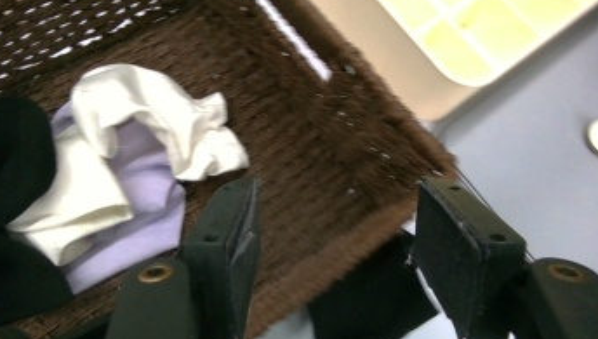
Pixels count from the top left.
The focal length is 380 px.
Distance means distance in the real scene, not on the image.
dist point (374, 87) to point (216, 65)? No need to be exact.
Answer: 17 cm
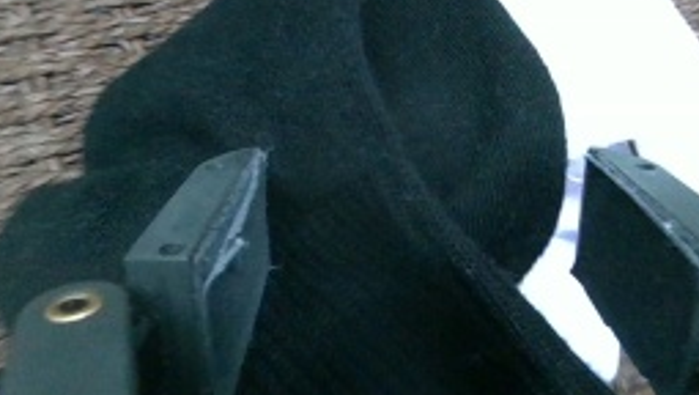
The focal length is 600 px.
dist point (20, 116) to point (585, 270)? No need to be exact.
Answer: 14 cm
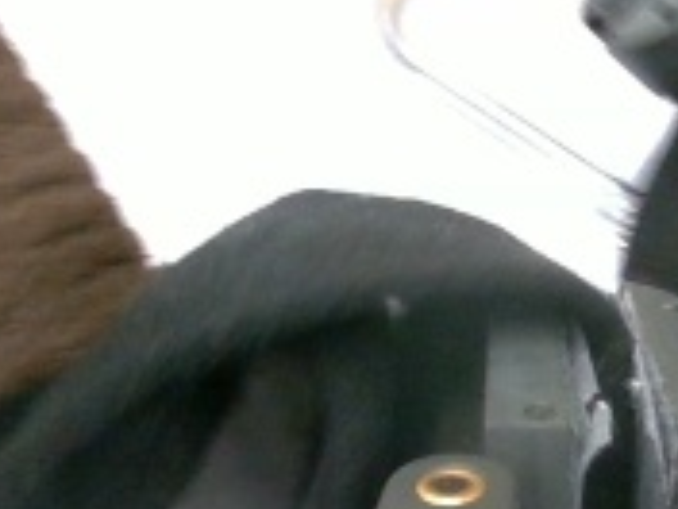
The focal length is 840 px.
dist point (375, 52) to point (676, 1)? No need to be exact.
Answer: 8 cm
